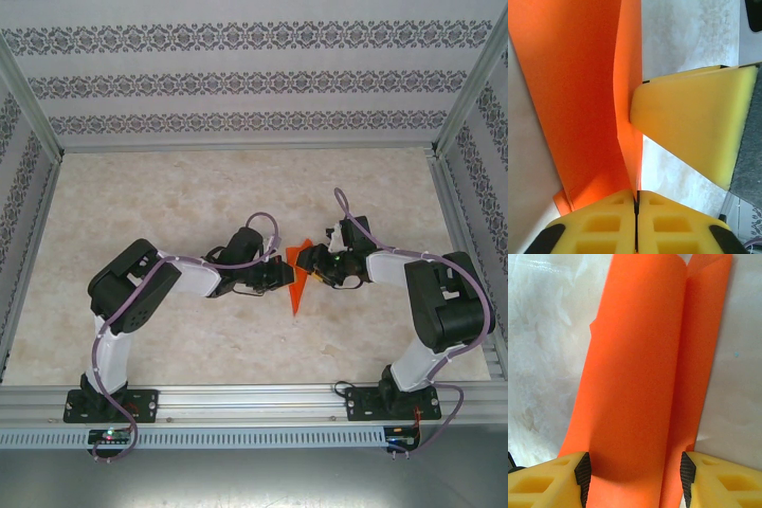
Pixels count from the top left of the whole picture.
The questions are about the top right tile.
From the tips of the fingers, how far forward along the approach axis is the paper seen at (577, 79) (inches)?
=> Approx. 1.0 in
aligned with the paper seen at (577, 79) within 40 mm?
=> No
